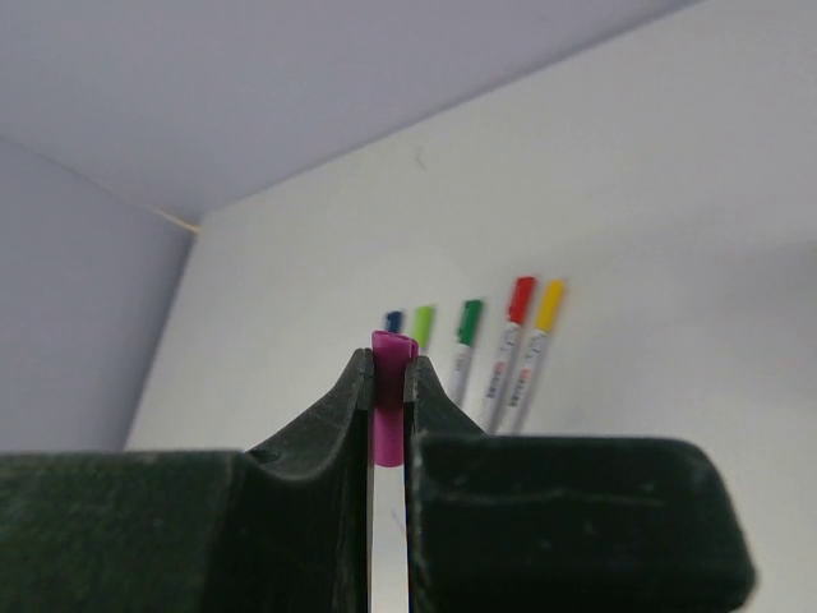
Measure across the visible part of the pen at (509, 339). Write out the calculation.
True size ≈ 11.9 cm
Edges: (487, 421), (526, 278)
Size in the image = √((526 − 487)² + (421 − 278)²) = 148 px
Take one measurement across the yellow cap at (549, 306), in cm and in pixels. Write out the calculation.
True size ≈ 4.2 cm
Edges: (542, 329), (558, 279)
Size in the image = √((558 − 542)² + (329 − 279)²) = 52 px
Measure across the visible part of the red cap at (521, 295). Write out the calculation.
True size ≈ 3.9 cm
Edges: (513, 321), (528, 276)
Size in the image = √((528 − 513)² + (321 − 276)²) = 47 px
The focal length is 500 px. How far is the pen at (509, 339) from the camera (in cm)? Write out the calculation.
Distance from the camera = focal length × true size / size in the image = 500 × 11.9 / 148 = 40.2 cm
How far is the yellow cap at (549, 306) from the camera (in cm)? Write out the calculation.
Distance from the camera = focal length × true size / size in the image = 500 × 4.2 / 52 = 40.4 cm
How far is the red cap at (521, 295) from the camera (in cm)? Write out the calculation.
Distance from the camera = focal length × true size / size in the image = 500 × 3.9 / 47 = 41.5 cm
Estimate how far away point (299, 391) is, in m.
0.536
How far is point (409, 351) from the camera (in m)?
0.143
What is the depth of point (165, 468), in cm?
3.3
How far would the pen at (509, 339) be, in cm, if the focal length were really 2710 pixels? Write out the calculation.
Distance from the camera = focal length × true size / size in the image = 2710 × 11.9 / 148 = 217.9 cm
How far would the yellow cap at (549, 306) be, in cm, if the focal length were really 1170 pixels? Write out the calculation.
Distance from the camera = focal length × true size / size in the image = 1170 × 4.2 / 52 = 94.5 cm
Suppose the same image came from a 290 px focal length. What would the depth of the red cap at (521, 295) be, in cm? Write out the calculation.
Distance from the camera = focal length × true size / size in the image = 290 × 3.9 / 47 = 24.1 cm
